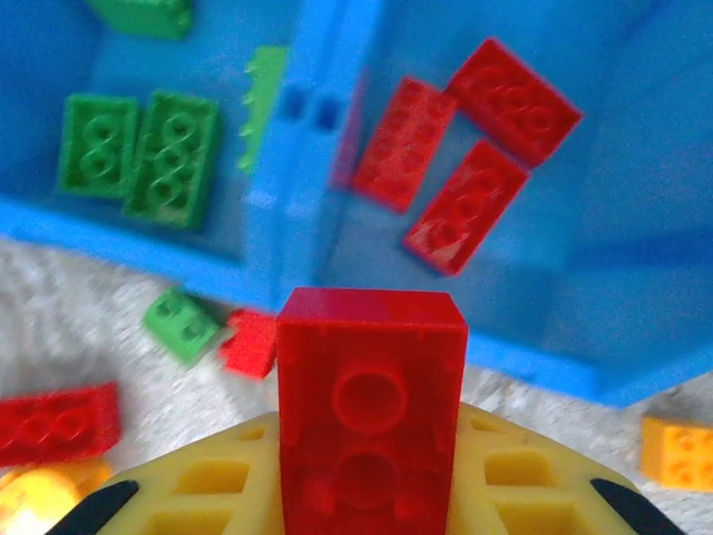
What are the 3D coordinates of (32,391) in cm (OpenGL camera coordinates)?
(-17.3, -6.6, -22.8)

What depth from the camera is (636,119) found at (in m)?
0.213

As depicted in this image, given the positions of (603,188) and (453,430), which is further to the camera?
(603,188)

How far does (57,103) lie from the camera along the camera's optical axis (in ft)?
0.707

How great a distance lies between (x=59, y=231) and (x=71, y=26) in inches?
4.35

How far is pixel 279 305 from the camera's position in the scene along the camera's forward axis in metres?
0.175

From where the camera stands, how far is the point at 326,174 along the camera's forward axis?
0.128 metres

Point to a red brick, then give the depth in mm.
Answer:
(371, 389), 66 mm

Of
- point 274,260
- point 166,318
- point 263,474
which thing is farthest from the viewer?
point 166,318

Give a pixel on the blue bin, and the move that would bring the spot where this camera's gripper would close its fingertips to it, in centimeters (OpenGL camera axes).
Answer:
(623, 336), offset (10.9, 0.7, -8.6)

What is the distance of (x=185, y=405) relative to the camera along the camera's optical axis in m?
0.231

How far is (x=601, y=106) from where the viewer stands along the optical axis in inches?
9.65

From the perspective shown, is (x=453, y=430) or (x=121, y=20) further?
(x=121, y=20)

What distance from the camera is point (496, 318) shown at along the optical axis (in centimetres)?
23.7

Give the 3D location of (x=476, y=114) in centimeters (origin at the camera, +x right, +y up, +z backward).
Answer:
(6.3, 8.2, -23.0)

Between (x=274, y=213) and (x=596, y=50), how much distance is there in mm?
228

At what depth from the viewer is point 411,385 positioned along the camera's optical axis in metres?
0.065

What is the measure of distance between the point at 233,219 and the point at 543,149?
0.545 ft

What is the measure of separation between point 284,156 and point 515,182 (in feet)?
0.447
